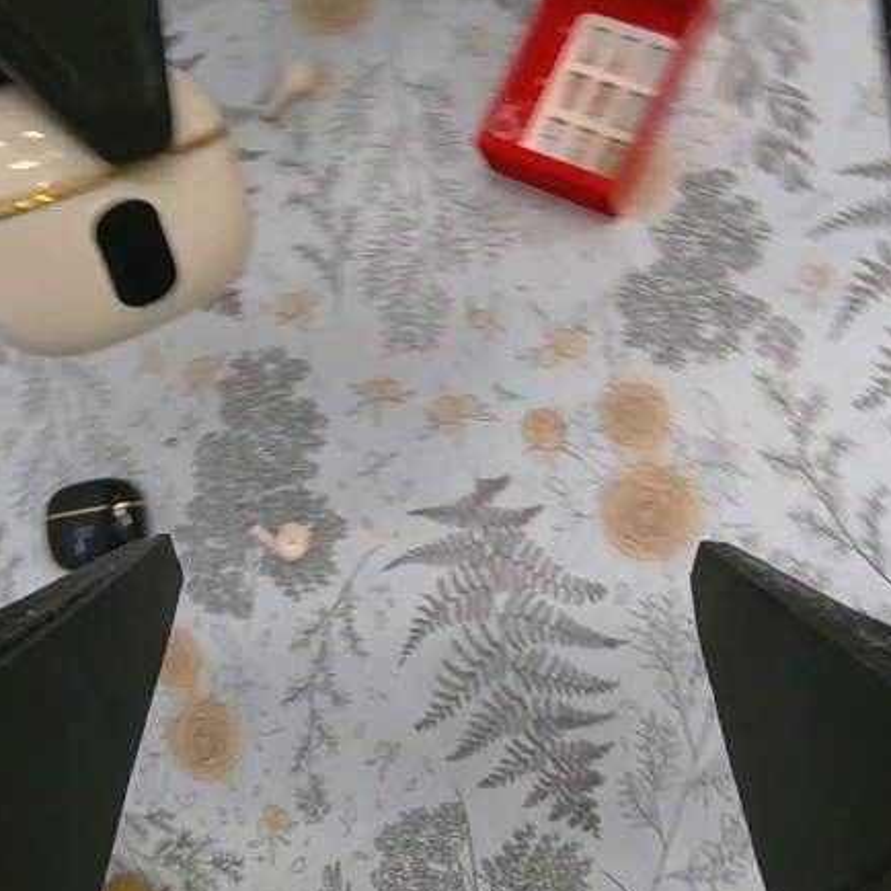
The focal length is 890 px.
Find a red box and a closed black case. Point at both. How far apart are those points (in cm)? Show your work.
Red box: at (596, 74), depth ≈ 38.6 cm
Closed black case: at (95, 522), depth ≈ 42.3 cm
Gap across the image ≈ 30.7 cm
Depth gap = 42.3 - 38.6 = 3.7 cm
Total distance = sqrt(gap across the image^2 + depth gap^2) = sqrt(30.7^2 + 3.7^2) = 30.9 cm
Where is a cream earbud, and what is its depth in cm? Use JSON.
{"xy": [284, 545], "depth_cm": 40.6}
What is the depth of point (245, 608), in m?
0.422
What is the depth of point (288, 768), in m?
0.411
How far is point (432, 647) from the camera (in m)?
0.394
